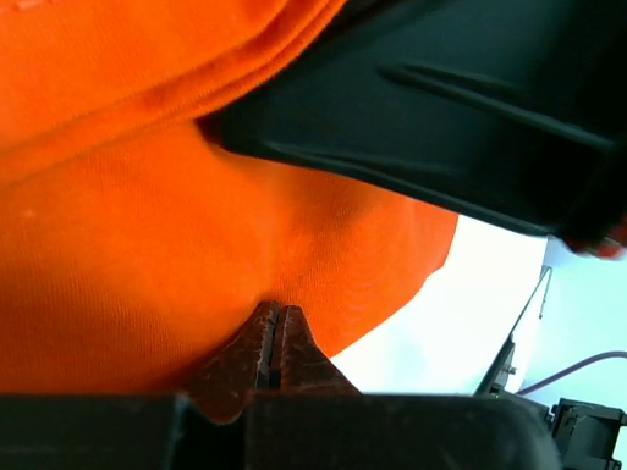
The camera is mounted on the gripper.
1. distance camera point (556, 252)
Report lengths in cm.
The camera is 70.7 cm from point (556, 252).
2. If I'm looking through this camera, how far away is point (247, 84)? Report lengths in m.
It's 0.083 m away.
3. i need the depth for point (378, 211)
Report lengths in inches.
Estimated at 6.6 in.
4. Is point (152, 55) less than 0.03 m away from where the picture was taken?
no
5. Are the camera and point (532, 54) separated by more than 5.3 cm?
yes
